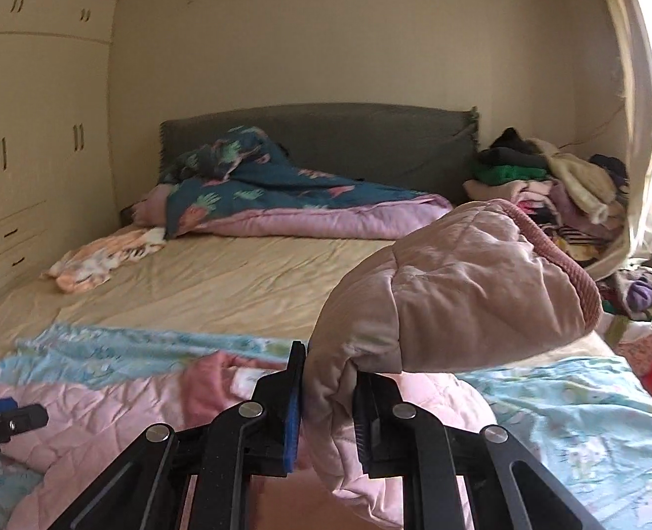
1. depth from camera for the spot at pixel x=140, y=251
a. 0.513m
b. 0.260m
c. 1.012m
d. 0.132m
c
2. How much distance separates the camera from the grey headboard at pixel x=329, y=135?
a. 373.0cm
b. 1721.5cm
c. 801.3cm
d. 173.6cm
d
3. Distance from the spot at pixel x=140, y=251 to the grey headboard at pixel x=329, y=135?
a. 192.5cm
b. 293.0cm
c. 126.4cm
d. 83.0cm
c
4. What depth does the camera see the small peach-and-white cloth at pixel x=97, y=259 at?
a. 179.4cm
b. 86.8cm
b
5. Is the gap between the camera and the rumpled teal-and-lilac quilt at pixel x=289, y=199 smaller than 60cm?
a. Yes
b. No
b
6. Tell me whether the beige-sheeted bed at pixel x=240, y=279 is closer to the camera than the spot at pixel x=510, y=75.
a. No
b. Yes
b
